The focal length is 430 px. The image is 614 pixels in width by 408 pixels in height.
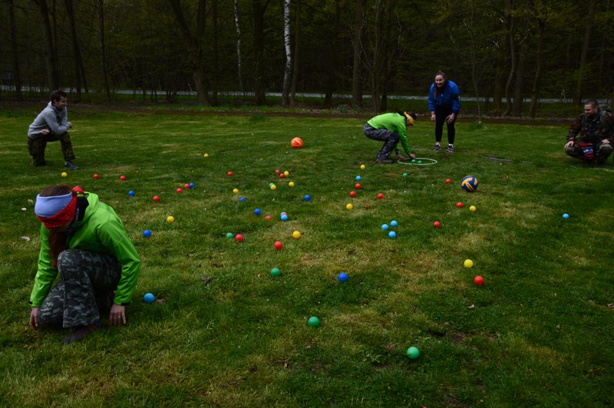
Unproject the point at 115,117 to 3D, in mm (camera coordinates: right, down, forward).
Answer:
(-10324, -4655, 23094)

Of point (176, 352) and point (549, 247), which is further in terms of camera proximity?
point (549, 247)

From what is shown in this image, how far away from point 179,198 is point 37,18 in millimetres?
37789

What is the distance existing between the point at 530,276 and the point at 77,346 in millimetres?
4217

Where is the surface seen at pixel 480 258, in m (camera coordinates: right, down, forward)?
(1.96, 0.61, 4.84)

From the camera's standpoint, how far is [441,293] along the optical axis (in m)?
4.06

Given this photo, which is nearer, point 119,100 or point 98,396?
point 98,396

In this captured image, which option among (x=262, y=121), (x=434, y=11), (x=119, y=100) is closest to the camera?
(x=262, y=121)

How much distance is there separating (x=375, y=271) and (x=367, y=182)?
3907 millimetres

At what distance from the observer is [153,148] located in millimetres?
12555

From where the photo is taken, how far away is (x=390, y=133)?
9719 millimetres

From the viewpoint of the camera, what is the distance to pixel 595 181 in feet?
27.1

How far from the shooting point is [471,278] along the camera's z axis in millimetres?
4344

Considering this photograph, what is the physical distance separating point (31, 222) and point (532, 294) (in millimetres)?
6310

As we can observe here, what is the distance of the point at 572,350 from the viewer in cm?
322

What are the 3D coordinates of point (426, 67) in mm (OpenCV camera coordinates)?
(9212, -10574, 33062)

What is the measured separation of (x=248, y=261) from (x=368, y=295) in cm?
145

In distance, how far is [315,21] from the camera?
34938 millimetres

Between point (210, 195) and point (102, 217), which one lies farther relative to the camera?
point (210, 195)

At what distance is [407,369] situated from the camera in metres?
3.04

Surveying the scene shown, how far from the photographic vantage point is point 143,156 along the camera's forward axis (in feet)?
37.2

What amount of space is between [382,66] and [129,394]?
77.4 feet

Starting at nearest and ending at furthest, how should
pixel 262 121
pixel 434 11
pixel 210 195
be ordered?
pixel 210 195
pixel 262 121
pixel 434 11
